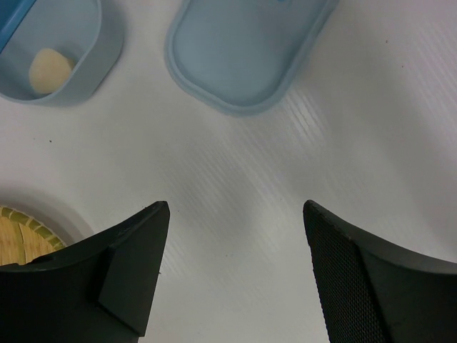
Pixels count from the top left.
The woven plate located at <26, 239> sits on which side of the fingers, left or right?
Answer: Left.
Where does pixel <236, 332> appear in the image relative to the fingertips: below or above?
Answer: Below.
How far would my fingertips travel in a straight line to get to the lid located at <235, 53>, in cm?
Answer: 13.1 centimeters.
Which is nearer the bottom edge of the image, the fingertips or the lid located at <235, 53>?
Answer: The fingertips.
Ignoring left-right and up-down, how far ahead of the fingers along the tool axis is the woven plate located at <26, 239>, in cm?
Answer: 2.1 centimeters.
